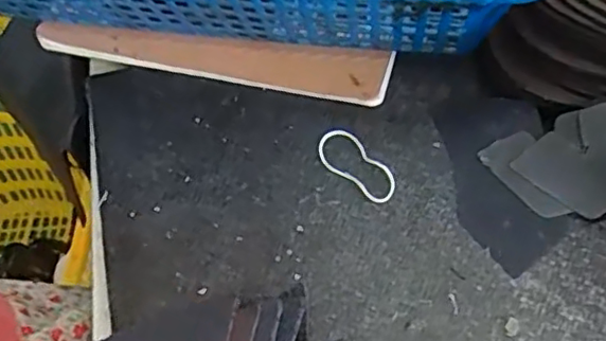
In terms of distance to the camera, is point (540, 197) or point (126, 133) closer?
point (540, 197)

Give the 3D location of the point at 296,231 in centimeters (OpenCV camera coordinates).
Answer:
(-0.4, 3.6, 37.8)

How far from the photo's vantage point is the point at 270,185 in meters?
0.40

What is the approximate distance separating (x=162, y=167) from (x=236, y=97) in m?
0.07

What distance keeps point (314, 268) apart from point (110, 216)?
13.0 centimetres

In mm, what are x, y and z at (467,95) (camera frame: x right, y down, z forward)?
(113, -51, 428)

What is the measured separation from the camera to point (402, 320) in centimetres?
34.2

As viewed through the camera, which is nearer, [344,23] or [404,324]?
[404,324]

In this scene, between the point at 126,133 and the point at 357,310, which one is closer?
the point at 357,310

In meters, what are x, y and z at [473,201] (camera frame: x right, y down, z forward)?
(0.105, 0.019, 0.385)

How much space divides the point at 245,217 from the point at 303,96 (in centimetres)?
10.4

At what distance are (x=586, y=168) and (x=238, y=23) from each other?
24.1 centimetres

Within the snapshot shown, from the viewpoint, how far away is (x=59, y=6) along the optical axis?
443 millimetres

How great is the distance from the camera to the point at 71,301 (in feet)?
1.55

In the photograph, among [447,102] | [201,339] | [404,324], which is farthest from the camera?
[447,102]

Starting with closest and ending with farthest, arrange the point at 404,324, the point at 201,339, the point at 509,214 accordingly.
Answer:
the point at 201,339, the point at 404,324, the point at 509,214

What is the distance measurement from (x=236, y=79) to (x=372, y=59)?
0.10m

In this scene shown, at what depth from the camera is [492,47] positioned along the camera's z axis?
42.4cm

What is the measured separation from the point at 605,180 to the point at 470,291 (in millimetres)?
106

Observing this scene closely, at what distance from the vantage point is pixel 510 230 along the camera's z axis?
0.37 m

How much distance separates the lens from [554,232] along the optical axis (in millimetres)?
368

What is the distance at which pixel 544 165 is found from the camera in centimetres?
38.2

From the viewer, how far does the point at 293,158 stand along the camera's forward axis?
1.353 ft
